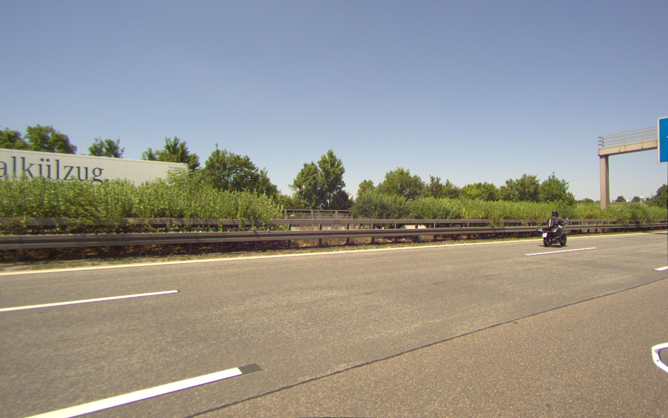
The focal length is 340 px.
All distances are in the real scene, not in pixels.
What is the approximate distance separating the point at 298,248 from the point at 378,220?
16.7ft

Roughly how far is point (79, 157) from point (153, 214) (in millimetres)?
11759

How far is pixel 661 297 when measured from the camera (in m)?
6.20

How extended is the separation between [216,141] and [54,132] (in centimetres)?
1206

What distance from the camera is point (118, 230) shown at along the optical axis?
9367 millimetres

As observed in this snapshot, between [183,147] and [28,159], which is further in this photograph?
[183,147]

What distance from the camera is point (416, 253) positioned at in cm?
1139

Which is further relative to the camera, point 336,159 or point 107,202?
point 336,159

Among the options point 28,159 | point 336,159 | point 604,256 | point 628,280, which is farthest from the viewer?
point 336,159

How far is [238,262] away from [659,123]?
34.0 meters

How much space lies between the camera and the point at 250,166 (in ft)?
108

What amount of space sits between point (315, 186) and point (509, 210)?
22473 mm

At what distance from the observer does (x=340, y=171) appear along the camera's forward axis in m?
41.8

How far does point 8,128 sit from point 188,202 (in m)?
24.7

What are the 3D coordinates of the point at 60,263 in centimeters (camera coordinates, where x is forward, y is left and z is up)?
(824, 664, -119)

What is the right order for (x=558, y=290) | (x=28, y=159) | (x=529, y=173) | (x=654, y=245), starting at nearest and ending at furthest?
(x=558, y=290) < (x=654, y=245) < (x=28, y=159) < (x=529, y=173)

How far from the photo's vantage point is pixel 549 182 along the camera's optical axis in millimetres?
67012

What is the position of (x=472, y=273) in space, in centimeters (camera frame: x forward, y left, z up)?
(796, -315, -139)

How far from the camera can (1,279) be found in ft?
20.8

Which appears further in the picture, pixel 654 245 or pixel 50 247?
pixel 654 245

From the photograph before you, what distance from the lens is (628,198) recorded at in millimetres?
33328

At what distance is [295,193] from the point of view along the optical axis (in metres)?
36.5

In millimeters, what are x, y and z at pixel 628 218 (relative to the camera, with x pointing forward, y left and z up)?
(31492, -26844, -639)
